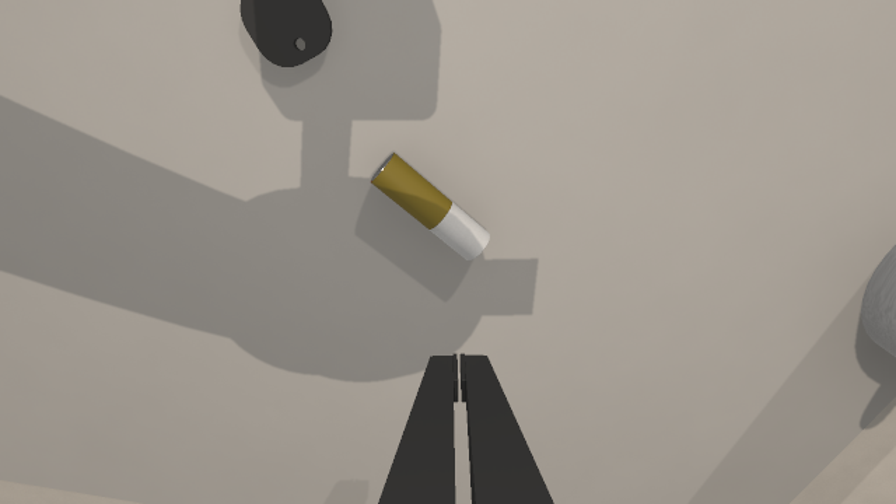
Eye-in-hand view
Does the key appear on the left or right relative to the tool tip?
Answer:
left
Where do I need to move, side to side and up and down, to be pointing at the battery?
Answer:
1.0 cm to the left, 4.2 cm up
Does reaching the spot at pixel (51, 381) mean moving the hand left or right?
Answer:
left
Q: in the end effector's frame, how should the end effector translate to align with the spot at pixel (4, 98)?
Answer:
16.1 cm to the left, 8.0 cm up
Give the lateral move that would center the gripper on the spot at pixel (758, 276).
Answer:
13.5 cm to the right
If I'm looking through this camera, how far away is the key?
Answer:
14.9 cm
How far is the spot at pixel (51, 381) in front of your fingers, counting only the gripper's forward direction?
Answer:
6.5 cm
